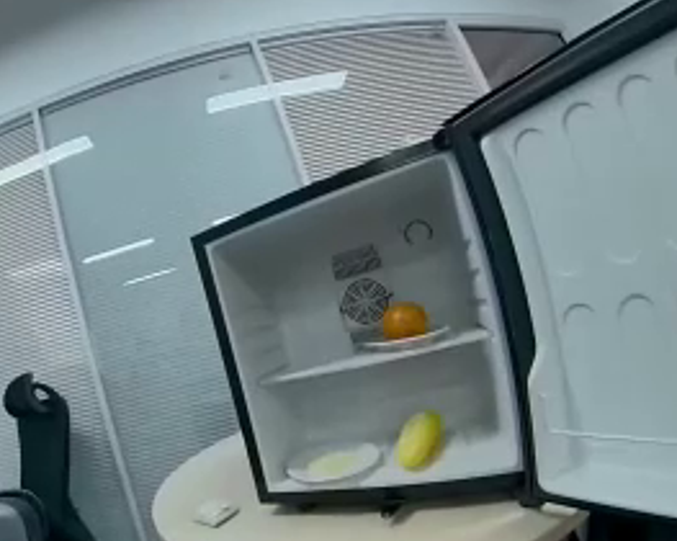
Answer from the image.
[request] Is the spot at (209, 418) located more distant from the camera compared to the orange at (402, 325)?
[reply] Yes.
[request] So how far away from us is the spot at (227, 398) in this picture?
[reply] 148cm.
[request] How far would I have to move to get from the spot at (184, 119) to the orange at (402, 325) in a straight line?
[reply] 150cm.
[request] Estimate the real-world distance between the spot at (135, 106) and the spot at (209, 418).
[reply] 144cm.
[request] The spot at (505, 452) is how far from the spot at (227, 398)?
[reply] 120cm.
